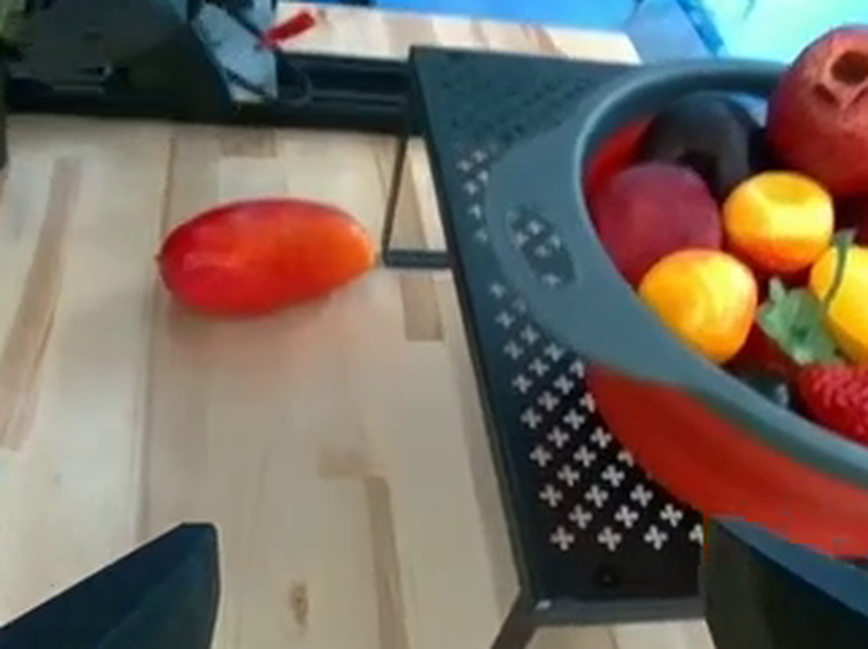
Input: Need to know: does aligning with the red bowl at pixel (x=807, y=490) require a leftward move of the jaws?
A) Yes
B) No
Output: B
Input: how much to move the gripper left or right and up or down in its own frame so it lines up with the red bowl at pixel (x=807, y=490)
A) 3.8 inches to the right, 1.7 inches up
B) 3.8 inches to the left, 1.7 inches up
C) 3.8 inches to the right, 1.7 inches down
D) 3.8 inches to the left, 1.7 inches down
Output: C
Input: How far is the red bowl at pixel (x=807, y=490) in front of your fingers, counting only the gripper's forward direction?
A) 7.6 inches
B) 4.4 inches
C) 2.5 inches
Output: B
